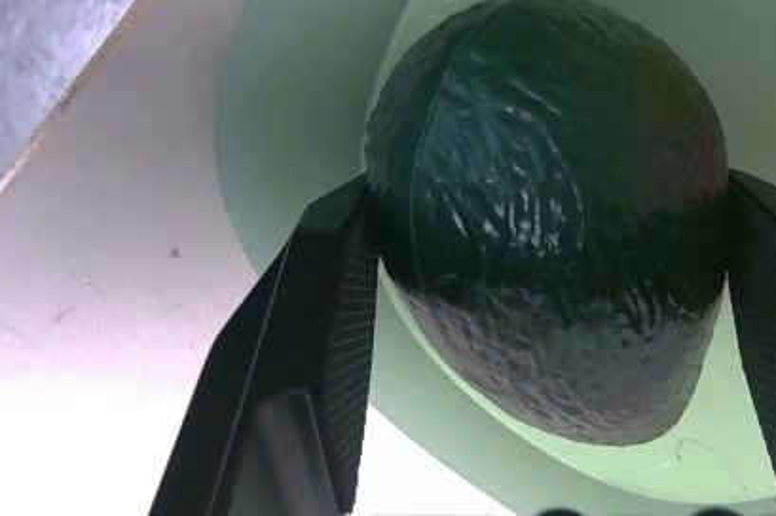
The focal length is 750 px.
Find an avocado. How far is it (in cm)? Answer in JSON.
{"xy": [549, 171], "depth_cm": 9.8}
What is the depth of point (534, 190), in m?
0.098
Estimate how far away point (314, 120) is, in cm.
15.3
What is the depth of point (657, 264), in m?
0.103
